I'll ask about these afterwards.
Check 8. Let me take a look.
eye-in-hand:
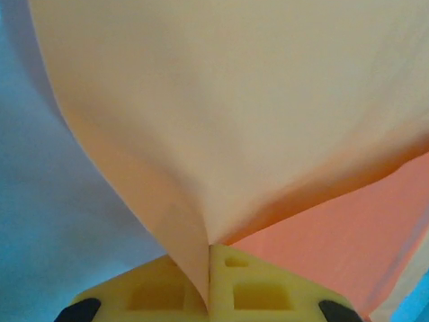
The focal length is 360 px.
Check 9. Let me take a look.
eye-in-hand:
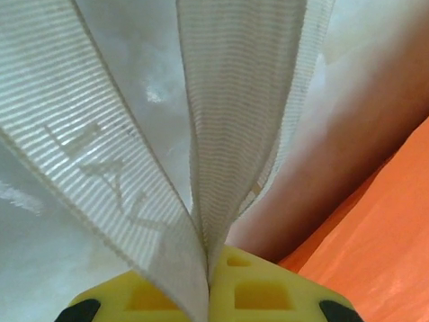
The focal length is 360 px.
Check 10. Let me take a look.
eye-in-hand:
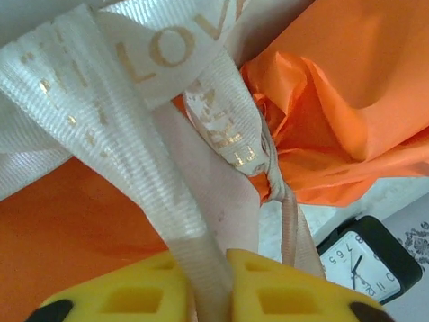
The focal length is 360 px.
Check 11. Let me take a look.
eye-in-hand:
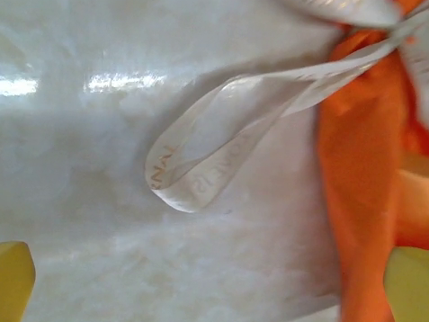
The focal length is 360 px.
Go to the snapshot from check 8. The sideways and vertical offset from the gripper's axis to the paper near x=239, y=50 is 0.8 centimetres to the right and 5.1 centimetres up.
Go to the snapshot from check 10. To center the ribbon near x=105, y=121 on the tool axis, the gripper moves 1.8 centimetres to the left and 4.7 centimetres up.
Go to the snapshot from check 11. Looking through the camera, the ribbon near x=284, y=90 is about 24.0 centimetres away.
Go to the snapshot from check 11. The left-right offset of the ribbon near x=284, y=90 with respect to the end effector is 5.1 centimetres to the right.
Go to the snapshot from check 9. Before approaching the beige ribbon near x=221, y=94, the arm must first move 0.2 centimetres to the right and 4.9 centimetres up.
